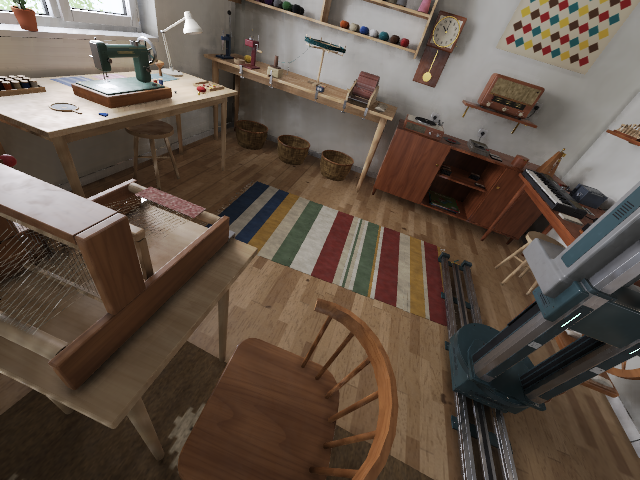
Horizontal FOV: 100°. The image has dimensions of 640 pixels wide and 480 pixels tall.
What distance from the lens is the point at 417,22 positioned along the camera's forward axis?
2.501m

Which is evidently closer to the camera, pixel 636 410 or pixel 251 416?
pixel 251 416

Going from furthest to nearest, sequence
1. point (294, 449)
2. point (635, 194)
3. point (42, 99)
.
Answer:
point (42, 99) > point (635, 194) > point (294, 449)

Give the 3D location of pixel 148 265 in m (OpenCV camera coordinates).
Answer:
(-0.393, 0.058, 0.613)

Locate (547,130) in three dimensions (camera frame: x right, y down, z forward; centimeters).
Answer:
(226.2, -108.9, 265.8)

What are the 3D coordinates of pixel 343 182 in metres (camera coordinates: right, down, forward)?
(0.276, -0.674, 3.136)

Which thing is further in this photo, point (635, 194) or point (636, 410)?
point (636, 410)

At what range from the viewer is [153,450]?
89.4cm

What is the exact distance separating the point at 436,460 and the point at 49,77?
9.489ft

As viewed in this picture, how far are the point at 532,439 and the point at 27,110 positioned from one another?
2.923m

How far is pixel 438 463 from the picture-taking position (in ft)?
3.915

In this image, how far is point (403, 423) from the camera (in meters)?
1.286

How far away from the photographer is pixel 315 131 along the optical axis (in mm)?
3342

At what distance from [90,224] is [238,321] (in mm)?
1157

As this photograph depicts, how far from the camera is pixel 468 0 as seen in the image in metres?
2.325

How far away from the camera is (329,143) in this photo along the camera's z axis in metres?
3.373

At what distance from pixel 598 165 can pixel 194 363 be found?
141.34 inches

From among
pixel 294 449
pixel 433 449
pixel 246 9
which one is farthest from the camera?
pixel 246 9

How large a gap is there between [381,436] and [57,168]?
247.4 cm

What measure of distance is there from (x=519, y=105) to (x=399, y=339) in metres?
2.413

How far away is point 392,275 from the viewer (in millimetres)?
2080

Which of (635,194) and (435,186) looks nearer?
(635,194)

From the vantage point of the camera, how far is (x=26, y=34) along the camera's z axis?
1447 millimetres
